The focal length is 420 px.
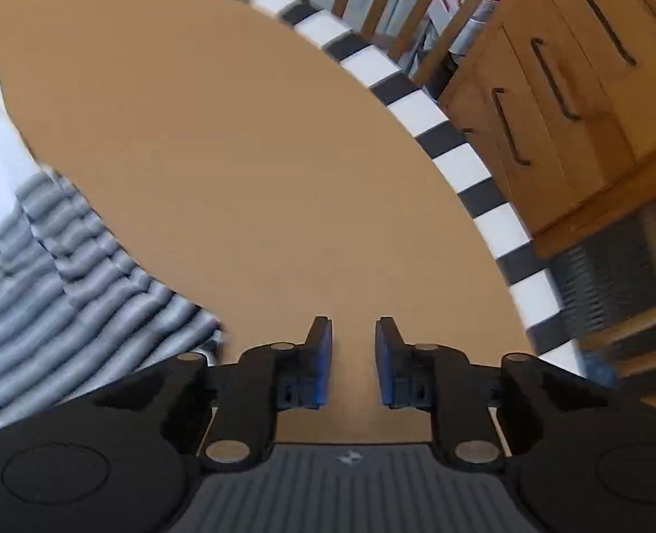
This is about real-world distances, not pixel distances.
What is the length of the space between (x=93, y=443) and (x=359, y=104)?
0.238m

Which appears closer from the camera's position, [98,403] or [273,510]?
[273,510]

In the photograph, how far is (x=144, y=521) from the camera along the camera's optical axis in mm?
43

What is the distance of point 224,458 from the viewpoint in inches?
2.29

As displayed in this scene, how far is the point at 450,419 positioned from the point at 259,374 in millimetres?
40

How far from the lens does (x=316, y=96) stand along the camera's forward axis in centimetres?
24.7

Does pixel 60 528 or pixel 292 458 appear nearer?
pixel 60 528

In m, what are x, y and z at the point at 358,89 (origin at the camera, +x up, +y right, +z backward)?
(0.113, 0.019, -0.253)

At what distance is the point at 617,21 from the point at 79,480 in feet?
2.659

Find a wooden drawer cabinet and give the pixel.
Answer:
(565,85)

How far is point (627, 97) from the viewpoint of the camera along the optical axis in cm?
49.7

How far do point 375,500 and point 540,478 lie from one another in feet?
0.077

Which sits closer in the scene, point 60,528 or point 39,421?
point 60,528

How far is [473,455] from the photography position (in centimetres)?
5.7

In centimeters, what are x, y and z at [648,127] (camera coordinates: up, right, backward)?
(19.7, 47.4, -46.5)

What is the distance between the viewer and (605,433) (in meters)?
0.055

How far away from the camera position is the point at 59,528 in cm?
3.8

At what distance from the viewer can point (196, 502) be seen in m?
0.049
